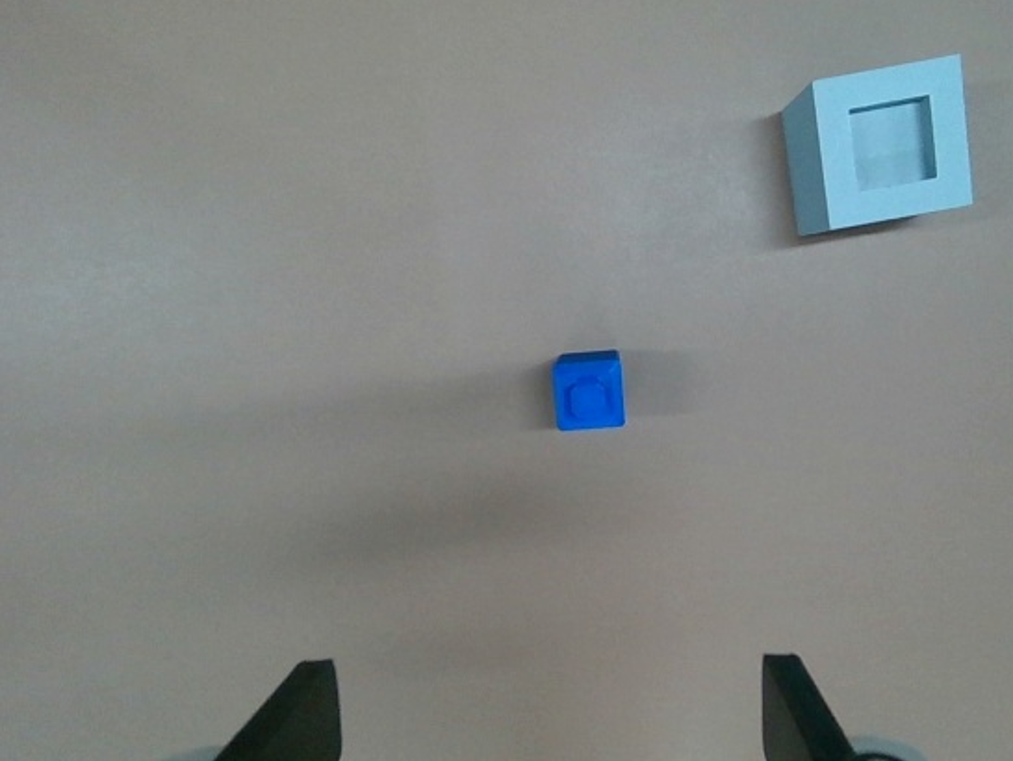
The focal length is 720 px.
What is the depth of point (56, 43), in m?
0.51
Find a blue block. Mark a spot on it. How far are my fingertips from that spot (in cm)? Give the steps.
Where the fingertips would meet: at (557, 651), depth ≈ 15.5 cm
Blue block: at (876, 140), depth ≈ 44.9 cm
Forward = object depth − fingertip depth = 44.9 − 15.5 = 29.4 cm
Right of the fingertips ≈ 18.3 cm
Down from the fingertips ≈ -22.1 cm
Straight-line distance = √(forward² + right² + down²) = √(29.4² + 18.3² + (-22.1)²) = 41.1 cm
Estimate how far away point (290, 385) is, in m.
0.55
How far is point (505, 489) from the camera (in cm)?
56.2
